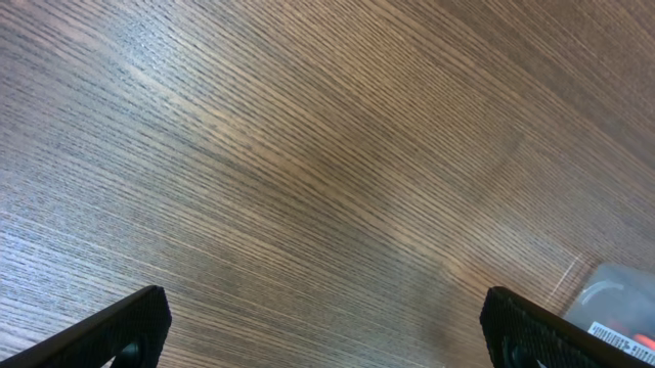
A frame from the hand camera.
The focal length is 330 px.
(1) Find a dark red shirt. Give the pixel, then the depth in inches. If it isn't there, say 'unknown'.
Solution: unknown
